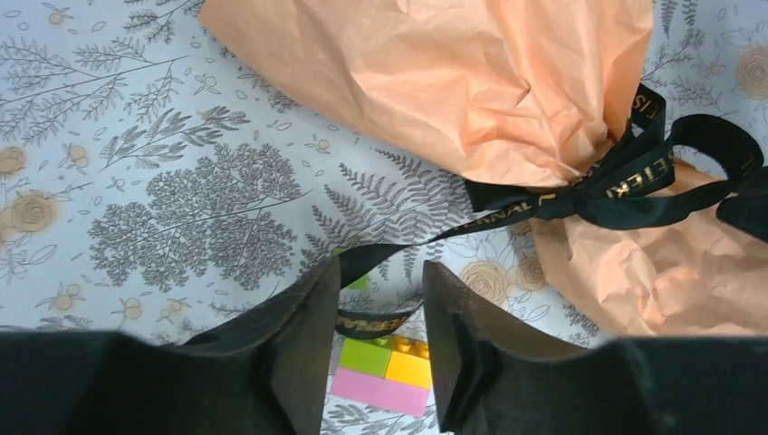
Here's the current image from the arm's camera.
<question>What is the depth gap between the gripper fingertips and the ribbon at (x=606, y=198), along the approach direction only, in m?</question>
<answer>0.065 m</answer>
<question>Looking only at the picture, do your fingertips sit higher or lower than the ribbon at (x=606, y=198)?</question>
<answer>lower</answer>
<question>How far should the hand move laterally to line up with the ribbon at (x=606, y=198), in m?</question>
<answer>right by 0.123 m</answer>
